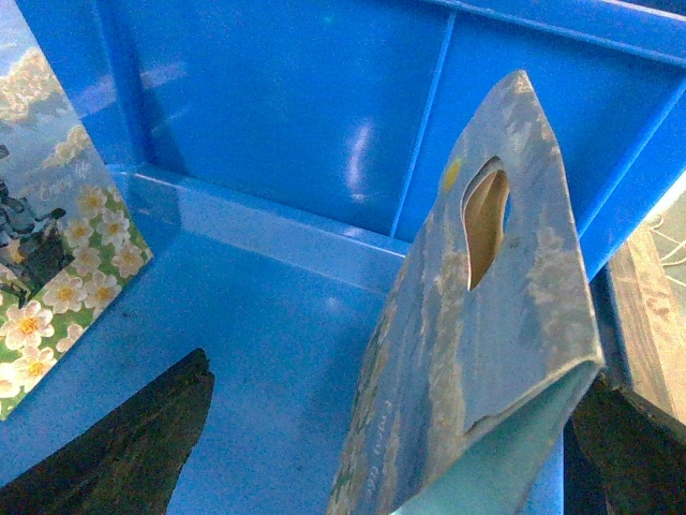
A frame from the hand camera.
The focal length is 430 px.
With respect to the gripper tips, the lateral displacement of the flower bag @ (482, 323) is 2 cm to the right.
